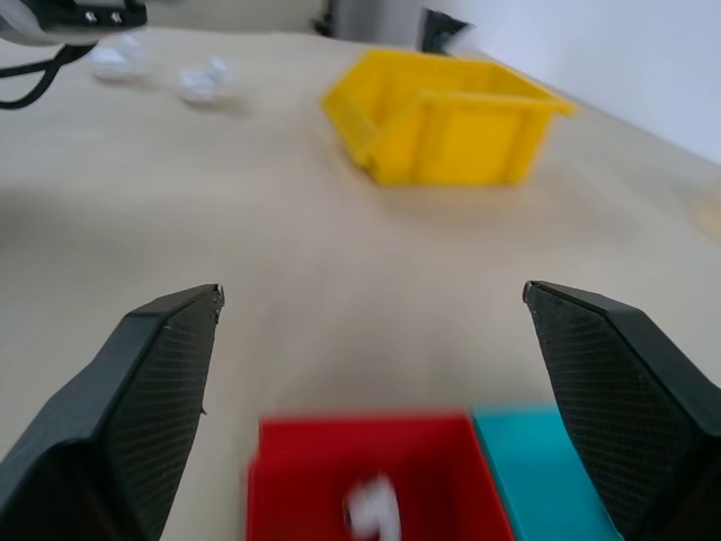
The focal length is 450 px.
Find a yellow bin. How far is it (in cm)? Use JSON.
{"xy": [419, 118], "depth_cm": 32.3}
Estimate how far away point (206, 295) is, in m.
0.097
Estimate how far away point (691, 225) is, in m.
0.398
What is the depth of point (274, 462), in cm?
14.9
